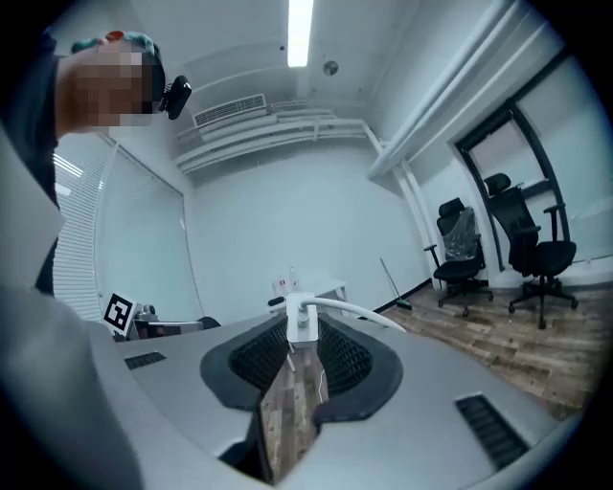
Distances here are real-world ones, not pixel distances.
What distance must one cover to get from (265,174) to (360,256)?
6.113 feet

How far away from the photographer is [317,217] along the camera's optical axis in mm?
2010

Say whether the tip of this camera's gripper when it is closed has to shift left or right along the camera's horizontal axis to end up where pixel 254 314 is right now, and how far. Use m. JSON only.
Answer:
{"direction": "left", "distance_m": 0.644}

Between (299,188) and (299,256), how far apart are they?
996 millimetres

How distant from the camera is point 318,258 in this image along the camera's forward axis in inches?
75.34

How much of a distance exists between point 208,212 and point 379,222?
259.3 cm

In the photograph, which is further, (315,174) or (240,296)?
(315,174)

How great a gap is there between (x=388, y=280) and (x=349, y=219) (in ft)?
3.624

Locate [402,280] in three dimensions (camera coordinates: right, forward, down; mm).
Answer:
(1554, 1984, 632)

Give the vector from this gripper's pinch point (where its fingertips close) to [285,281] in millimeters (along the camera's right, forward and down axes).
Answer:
(-230, 1715, 477)

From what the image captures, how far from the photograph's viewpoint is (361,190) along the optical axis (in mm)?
2165

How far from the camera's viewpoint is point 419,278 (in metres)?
2.017

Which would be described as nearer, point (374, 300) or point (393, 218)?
point (374, 300)

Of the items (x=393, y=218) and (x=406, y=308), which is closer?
(x=406, y=308)

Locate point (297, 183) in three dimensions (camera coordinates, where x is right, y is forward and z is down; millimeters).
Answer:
(-102, 2072, -864)

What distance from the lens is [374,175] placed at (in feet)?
7.042

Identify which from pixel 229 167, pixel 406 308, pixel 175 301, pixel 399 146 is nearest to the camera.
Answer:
pixel 175 301

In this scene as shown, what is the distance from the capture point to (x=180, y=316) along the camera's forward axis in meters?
1.062

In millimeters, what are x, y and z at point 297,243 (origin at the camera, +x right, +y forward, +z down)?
(-92, 1920, 35)

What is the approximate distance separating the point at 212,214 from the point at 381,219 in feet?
8.417

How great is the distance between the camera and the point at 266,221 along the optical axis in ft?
6.335

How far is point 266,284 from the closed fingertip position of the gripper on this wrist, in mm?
1826

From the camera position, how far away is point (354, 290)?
189.0 cm

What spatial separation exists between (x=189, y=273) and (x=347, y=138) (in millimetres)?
3316

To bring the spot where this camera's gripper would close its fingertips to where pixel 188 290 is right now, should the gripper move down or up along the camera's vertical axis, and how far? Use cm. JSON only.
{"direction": "down", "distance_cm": 50.1}

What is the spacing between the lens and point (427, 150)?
1.440m

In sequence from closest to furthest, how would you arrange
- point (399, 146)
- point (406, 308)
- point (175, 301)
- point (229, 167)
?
point (175, 301) < point (399, 146) < point (406, 308) < point (229, 167)
